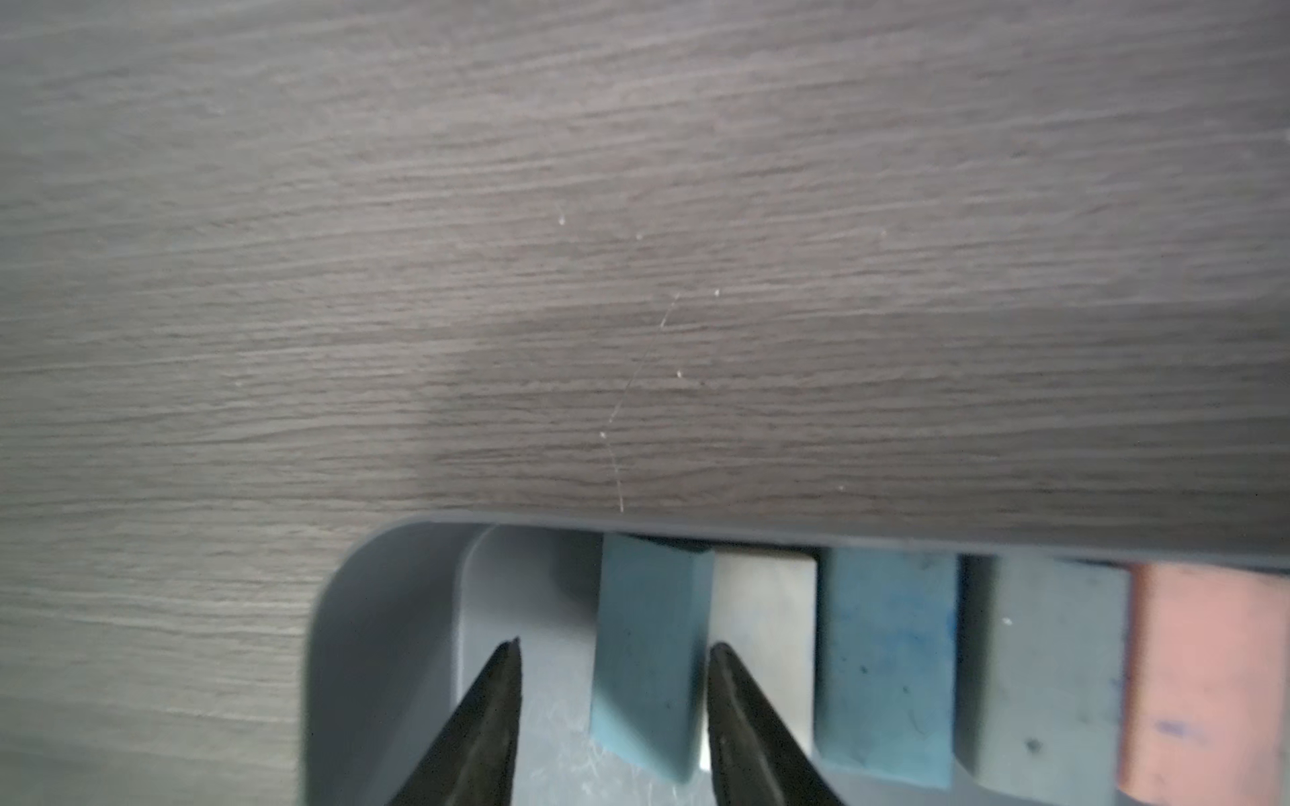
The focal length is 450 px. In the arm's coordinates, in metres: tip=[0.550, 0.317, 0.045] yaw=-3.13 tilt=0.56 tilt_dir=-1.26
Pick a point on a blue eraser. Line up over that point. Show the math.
Blue eraser: pixel (646, 614)
Spot straight below the gripper: (629, 662)
Error right in the picture ≈ 0.004 m
Error up in the picture ≈ 0.010 m
Picture right, in the arm's axes = (cos(yaw), sin(yaw)) = (cos(-3.13), sin(-3.13)) = (-1.000, -0.012)
Picture up, in the arm's axes = (-sin(yaw), cos(yaw)) = (0.012, -1.000)
Move = error right · picture right + error up · picture up = 0.004 · (-1.000, -0.012) + 0.010 · (0.012, -1.000) = (-0.004, -0.010) m
Target = tip + move = (0.550, 0.317) + (-0.004, -0.010) = (0.546, 0.307) m
Distance to move = √((-0.004)² + (-0.010)²) = 0.011 m
Lined up before moving (within 0.02 m)? 0.011 < 0.02, so yes
